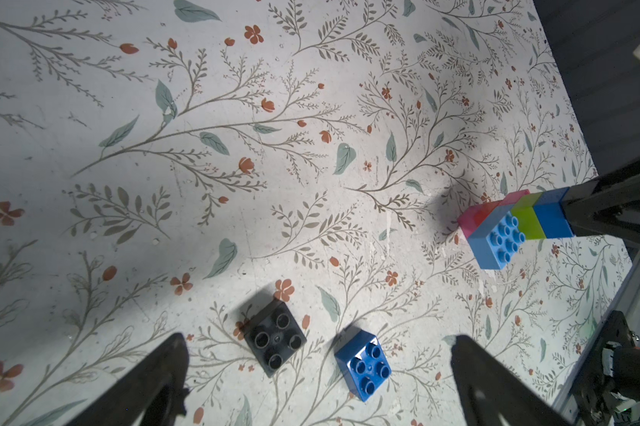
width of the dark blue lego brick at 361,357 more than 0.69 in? Yep.
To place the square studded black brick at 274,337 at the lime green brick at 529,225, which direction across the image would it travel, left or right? Right.
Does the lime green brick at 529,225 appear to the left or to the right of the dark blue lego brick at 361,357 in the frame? Right.
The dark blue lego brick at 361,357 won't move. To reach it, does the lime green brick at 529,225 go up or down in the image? Down.
